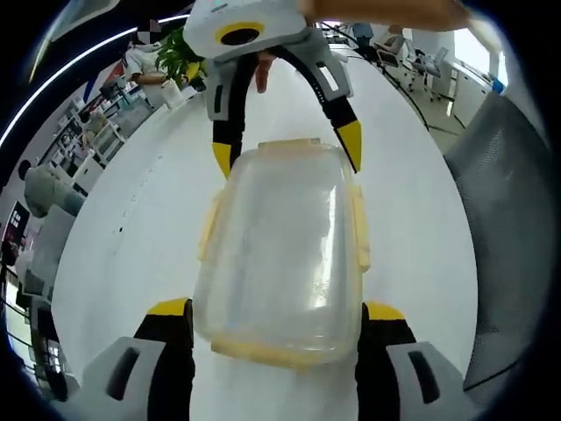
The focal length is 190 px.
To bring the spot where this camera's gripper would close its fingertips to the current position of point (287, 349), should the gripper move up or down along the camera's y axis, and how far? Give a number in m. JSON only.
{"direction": "down", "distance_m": 0.056}

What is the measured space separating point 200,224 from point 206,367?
182 mm

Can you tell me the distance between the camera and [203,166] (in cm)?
30.7

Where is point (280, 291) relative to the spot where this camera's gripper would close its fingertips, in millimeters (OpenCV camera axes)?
(6, 15, 31)

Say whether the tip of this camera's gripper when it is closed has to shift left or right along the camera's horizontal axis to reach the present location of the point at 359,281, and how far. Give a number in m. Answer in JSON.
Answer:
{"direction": "right", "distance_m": 0.075}

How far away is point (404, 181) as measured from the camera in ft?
0.657

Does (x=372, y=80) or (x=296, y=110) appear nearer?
(x=296, y=110)

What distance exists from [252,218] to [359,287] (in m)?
0.130

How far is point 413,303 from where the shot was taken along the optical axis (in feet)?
0.423

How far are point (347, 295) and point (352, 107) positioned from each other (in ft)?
1.180

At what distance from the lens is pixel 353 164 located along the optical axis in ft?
0.650

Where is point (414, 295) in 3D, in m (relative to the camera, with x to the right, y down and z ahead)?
(0.133, 0.076, 0.132)

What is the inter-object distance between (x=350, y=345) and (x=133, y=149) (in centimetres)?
84.4

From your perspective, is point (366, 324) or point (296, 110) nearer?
point (366, 324)

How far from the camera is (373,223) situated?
7.21 inches

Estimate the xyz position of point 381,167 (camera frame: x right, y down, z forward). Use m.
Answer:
(0.143, -0.069, 0.220)

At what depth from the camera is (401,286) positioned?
14.2cm

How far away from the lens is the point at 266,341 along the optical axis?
0.130 meters

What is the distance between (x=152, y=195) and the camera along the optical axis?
0.307 meters

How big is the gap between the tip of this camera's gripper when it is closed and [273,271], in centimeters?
4.4

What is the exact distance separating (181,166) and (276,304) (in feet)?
1.054

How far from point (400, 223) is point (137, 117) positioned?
2.957 meters

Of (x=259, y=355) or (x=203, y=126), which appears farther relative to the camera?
(x=203, y=126)

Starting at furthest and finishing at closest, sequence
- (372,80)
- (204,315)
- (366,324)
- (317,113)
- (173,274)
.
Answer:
(372,80) > (317,113) > (173,274) > (204,315) > (366,324)

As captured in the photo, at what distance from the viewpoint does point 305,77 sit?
11.2cm

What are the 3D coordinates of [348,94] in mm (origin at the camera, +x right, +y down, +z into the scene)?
(54, -94, 111)

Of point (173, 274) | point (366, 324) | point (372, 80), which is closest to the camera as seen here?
point (366, 324)
